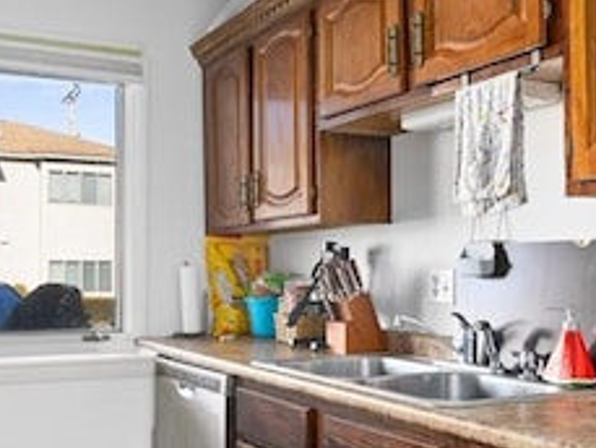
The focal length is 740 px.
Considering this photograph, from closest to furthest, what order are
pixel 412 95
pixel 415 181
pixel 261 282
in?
pixel 412 95
pixel 415 181
pixel 261 282

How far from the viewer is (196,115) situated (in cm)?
321

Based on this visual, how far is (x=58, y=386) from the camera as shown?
2686mm

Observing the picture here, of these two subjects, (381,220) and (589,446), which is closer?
(589,446)

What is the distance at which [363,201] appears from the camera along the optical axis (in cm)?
257

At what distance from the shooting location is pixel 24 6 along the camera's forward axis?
2.83 metres

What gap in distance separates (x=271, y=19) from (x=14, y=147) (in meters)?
1.11

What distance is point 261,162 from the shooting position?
109 inches

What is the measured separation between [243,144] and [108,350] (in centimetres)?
99

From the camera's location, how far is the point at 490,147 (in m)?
1.90

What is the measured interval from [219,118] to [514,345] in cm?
152

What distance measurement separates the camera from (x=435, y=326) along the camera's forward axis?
2482 mm

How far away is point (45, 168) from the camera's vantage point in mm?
2916

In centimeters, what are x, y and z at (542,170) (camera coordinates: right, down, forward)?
(64, -13, 217)

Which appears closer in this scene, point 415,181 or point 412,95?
point 412,95

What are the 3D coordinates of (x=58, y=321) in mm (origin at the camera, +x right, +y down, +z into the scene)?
(-989, 402, 2898)

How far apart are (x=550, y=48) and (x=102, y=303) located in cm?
198

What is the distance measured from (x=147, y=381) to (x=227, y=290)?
0.54 metres

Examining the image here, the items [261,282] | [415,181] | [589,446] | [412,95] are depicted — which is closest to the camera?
[589,446]

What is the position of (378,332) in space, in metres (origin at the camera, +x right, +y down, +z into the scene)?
(0.26, 0.38, 2.60)

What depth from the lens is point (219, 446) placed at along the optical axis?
2322 millimetres

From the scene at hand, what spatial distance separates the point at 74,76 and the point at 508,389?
201 centimetres

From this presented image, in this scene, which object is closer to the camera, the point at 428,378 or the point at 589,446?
the point at 589,446
